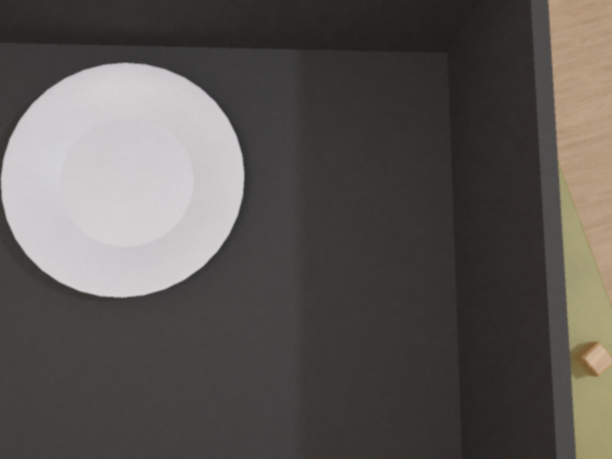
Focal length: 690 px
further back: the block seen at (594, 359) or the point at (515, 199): block seen at (594, 359)
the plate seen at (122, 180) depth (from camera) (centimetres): 51.5
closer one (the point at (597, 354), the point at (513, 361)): point at (513, 361)
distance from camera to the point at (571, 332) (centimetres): 52.5
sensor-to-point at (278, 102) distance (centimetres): 53.6
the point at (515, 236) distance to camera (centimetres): 39.9
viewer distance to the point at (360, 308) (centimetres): 51.5
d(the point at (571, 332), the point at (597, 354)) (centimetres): 2.6
